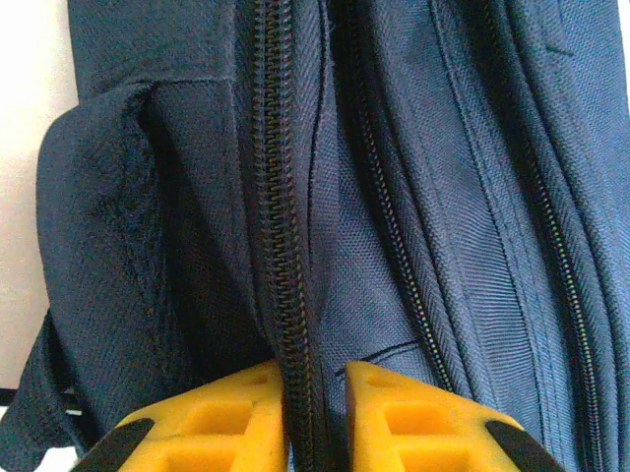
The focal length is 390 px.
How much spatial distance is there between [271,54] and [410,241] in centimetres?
5.1

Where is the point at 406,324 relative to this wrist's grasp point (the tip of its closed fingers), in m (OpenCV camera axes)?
(0.022, -0.012, 0.005)

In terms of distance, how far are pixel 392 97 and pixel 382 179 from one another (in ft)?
0.059

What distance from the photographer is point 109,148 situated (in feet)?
0.246

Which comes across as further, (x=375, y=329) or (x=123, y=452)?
(x=375, y=329)

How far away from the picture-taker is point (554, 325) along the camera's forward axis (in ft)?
0.364

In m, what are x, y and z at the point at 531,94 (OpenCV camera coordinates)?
(0.054, -0.035, 0.095)

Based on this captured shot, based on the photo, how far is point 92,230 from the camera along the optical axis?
7.6 centimetres

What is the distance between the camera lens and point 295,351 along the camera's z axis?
7.2 centimetres

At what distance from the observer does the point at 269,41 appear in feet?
0.219

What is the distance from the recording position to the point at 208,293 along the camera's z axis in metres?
0.086

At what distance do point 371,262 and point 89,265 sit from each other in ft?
0.202

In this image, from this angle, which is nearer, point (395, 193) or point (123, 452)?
point (123, 452)

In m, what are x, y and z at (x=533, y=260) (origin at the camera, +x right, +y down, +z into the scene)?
(0.061, 0.006, 0.107)

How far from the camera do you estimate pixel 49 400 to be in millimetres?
82

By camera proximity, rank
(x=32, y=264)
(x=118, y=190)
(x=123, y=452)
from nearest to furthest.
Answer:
(x=123, y=452) → (x=118, y=190) → (x=32, y=264)

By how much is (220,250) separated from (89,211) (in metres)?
0.026

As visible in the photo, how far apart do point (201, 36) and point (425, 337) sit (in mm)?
84

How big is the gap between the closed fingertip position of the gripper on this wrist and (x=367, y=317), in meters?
0.019

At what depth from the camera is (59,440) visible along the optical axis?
87 mm

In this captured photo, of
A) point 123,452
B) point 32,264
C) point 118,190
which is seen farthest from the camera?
point 32,264

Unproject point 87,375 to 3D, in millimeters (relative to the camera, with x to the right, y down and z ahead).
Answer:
(-47, 28, 79)

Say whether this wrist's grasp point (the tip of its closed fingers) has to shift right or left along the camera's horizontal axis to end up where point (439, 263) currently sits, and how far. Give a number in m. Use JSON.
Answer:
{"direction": "right", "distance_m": 0.029}

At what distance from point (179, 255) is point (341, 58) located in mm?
57

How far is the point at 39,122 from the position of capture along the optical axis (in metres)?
0.096
